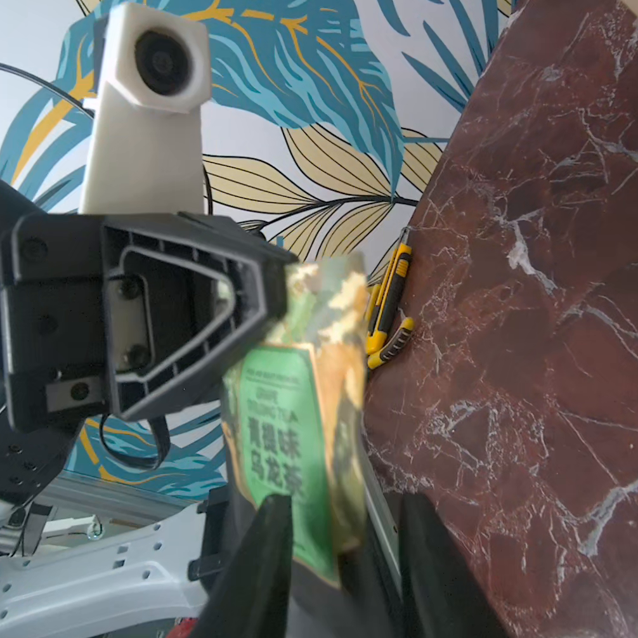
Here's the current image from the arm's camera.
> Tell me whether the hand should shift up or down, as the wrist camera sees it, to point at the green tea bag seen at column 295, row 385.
Judging by the wrist camera, the tool tip reaches alignment with the green tea bag by moving up.
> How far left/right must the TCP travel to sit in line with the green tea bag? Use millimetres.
The lateral shift required before the jaws line up with the green tea bag is 12 mm left.
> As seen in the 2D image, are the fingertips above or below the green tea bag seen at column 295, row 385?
The fingertips appear below the green tea bag seen at column 295, row 385 in the 2D image.
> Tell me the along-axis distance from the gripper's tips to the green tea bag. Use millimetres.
The axial distance from the jaws to the green tea bag is 16 mm.
